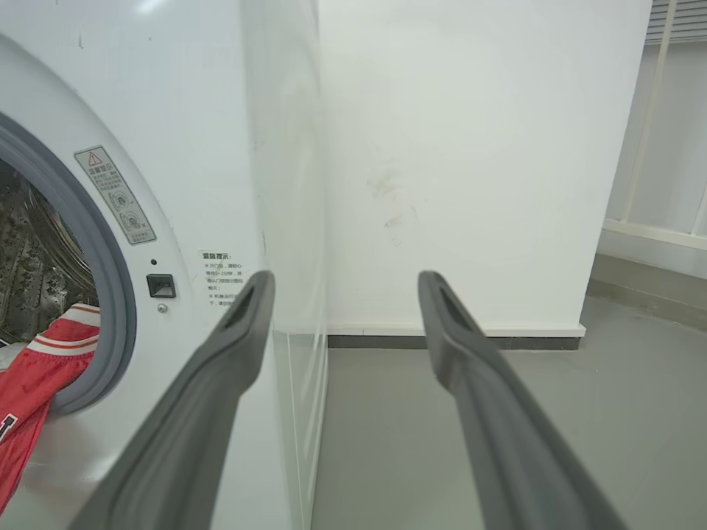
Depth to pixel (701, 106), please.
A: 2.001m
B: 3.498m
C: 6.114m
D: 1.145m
D
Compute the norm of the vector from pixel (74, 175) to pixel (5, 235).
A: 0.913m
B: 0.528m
B
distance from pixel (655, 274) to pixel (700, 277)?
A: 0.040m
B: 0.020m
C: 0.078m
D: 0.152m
D
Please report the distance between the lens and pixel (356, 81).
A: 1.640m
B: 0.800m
B
